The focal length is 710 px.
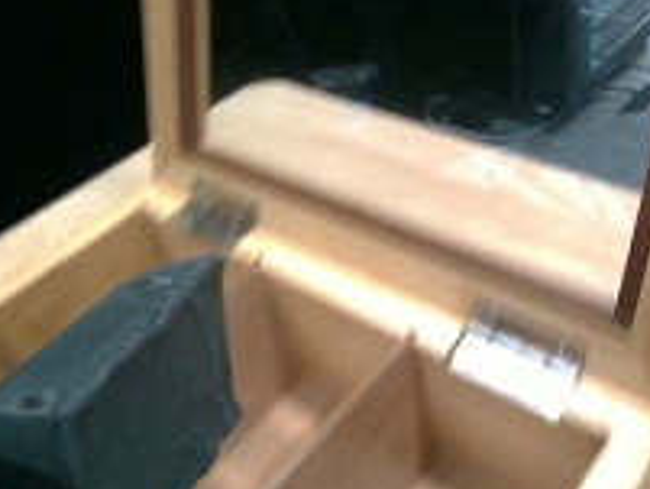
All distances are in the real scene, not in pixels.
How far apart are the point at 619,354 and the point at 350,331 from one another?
0.10m

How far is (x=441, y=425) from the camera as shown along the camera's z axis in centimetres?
24.4

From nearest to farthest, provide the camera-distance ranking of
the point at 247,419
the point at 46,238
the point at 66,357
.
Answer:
the point at 66,357 < the point at 247,419 < the point at 46,238

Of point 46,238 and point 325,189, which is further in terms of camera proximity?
point 46,238

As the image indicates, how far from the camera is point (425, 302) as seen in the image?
0.23 metres

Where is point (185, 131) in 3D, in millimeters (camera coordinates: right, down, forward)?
(-51, -43, 284)

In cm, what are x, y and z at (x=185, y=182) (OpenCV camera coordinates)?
(-5.2, -2.4, 29.2)

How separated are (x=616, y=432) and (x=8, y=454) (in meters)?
0.15

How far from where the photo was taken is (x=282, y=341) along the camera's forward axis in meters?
0.29

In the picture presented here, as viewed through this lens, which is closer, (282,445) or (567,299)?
(567,299)

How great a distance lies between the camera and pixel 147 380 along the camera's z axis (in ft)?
0.26

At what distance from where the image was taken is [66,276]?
290 millimetres

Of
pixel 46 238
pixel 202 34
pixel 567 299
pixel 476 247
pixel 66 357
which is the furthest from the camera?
pixel 46 238

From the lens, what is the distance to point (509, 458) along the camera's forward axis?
0.23 metres

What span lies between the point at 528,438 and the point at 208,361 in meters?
0.15

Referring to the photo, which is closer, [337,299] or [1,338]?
[337,299]

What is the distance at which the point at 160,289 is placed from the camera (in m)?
0.09

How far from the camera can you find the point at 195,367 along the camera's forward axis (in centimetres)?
8.9

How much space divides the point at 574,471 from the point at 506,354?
0.136 feet

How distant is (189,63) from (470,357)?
149 mm

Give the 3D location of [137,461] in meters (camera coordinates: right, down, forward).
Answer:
(-0.019, 0.022, 0.077)

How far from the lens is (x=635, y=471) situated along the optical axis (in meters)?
0.17

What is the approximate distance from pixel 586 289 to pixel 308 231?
0.340ft
